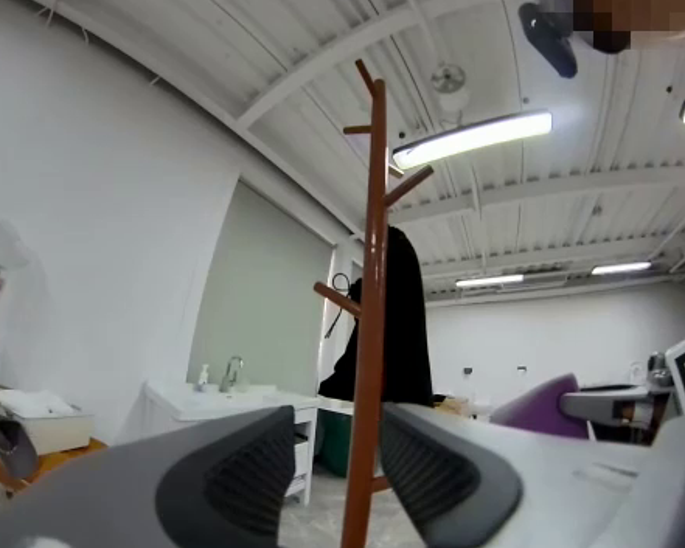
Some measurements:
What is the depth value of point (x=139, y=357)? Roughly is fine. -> approximately 1.0 m
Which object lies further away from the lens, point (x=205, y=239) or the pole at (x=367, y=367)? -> point (x=205, y=239)
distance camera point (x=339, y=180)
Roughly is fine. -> approximately 2.4 m
